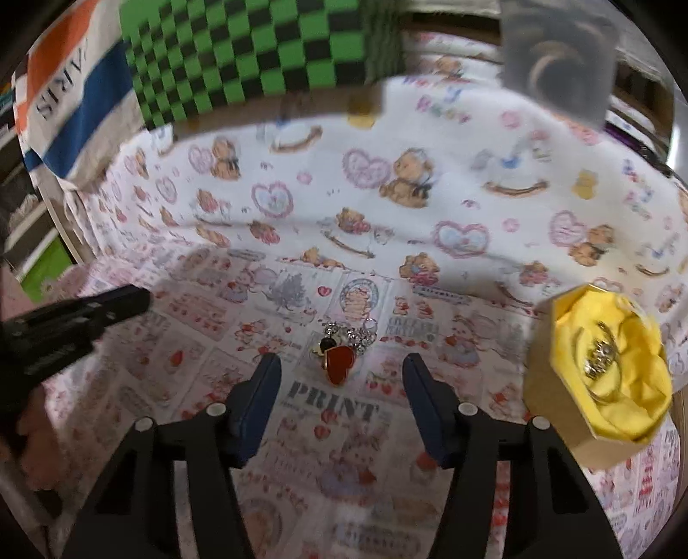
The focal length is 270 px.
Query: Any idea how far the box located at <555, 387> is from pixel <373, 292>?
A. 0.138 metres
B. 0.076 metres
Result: A
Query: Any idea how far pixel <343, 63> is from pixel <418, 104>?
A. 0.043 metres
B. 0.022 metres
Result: A
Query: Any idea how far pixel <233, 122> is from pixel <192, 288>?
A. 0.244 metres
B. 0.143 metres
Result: B
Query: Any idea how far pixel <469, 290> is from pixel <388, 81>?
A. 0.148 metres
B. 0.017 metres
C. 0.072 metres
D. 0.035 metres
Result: A
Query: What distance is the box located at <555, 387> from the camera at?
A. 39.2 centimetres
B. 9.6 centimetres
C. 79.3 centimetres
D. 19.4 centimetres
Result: B
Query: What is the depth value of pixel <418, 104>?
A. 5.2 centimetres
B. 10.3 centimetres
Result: B
